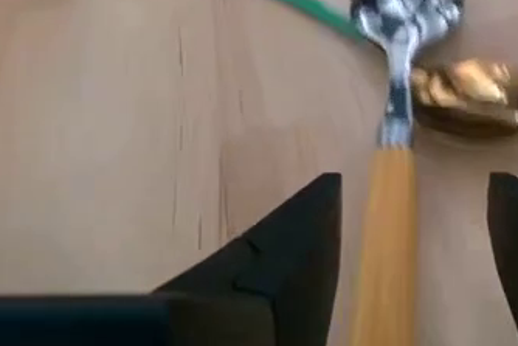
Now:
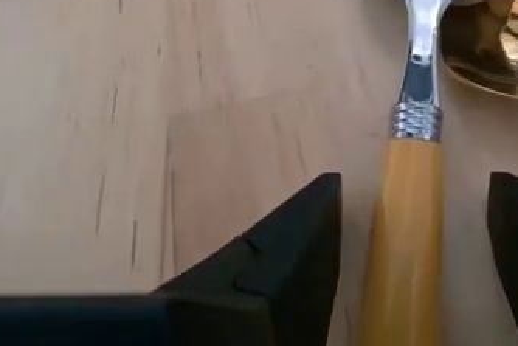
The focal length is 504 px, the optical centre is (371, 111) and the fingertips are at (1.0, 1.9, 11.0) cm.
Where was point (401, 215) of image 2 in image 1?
[385, 215]
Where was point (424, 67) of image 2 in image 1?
[400, 95]
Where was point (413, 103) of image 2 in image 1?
[394, 120]
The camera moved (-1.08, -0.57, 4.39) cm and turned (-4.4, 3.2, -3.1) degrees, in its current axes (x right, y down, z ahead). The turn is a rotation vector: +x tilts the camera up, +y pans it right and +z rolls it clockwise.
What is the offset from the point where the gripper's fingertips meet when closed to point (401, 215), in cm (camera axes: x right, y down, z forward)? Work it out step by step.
In image 1: (385, 215)
Lens distortion: small
Without the rotation = (385, 215) rotated by (4.4, -3.2, 3.1) degrees = (352, 175)
Parallax in x = 352 - 401 = -49 px
Pixels from centre = 352 - 371 = -19 px
Depth = (focal length × move right - pixels from centre × move ahead) / parallax = (504 × (-1.08) - (-19) × 4.39) / (-49) = (-544.32 - (-83.41)) / (-49) = -460.91 / (-49) = 9.4 cm
Right of the camera = (x - centre x) × depth / focal length = (401 - 371) × 9.4 / 504 = 0.6 cm
Down from the camera = (y - centre y) × depth / focal length = (215 - 111) × 9.4 / 504 = 1.9 cm
From the fingertips = (right, down, depth) - fingertips = (0.6, 1.9, 9.4) - (1.0, 1.9, 11.0) = (-0.4, 0.0, -1.6) cm
Would the fingertips close on that exact spot? yes
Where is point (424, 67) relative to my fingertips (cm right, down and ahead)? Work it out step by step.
In image 1: (400, 95)
Lens distortion: small
Without the rotation = (400, 95) rotated by (4.4, -3.2, 3.1) degrees = (374, 57)
Parallax in x = 374 - 424 = -50 px
Pixels from centre = 374 - 371 = 3 px
Depth = (focal length × move right - pixels from centre × move ahead) / parallax = (504 × (-1.08) - 3 × 4.39) / (-50) = (-544.32 - 13.17) / (-50) = -557.49 / (-50) = 11.1 cm
Right of the camera = (x - centre x) × depth / focal length = (424 - 371) × 11.1 / 504 = 1.2 cm
Down from the camera = (y - centre y) × depth / focal length = (67 - 111) × 11.1 / 504 = -1.0 cm
From the fingertips = (right, down, depth) - fingertips = (1.2, -1.0, 11.1) - (1.0, 1.9, 11.0) = (0.2, -2.9, 0.1) cm
Would the fingertips close on that exact spot? no
